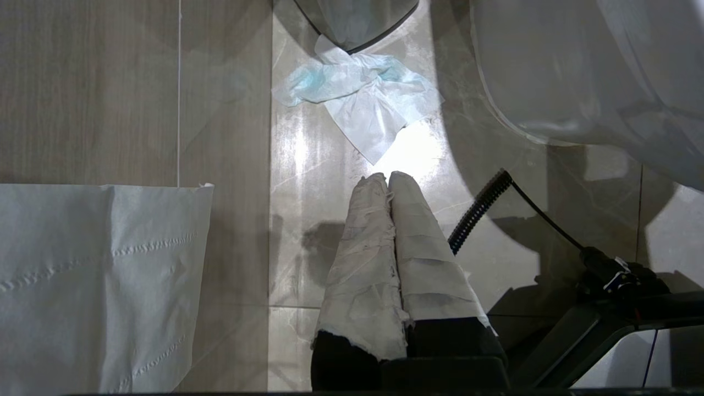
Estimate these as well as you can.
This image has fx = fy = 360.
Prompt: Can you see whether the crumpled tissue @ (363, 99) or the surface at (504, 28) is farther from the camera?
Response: the crumpled tissue @ (363, 99)

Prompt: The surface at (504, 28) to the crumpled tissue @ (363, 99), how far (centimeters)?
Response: 23 cm

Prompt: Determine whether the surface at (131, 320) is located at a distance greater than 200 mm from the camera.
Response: no

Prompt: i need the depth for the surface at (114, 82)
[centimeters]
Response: 25 cm

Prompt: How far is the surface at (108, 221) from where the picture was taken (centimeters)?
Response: 11 cm

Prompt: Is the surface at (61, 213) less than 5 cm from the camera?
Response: no

